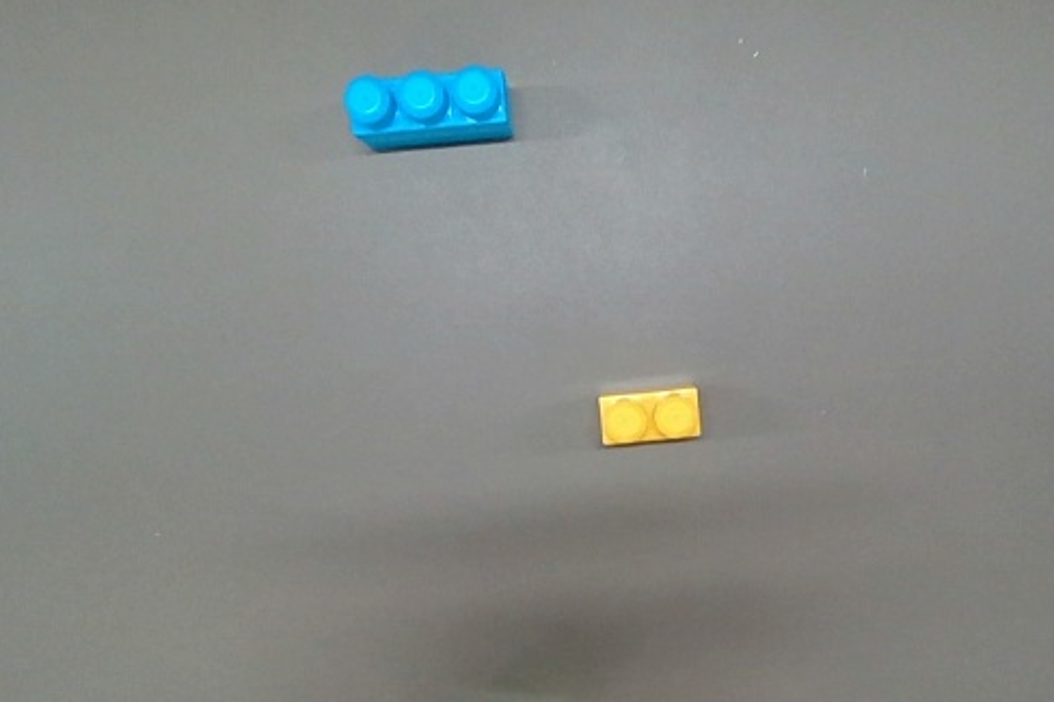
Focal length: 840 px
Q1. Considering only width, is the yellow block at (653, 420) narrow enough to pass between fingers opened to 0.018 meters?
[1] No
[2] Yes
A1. [1]

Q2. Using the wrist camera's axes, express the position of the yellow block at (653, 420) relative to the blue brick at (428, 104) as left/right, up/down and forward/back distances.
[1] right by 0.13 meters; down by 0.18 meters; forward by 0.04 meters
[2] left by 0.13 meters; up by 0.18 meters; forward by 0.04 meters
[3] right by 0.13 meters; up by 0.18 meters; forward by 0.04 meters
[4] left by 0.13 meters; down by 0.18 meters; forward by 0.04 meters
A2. [1]

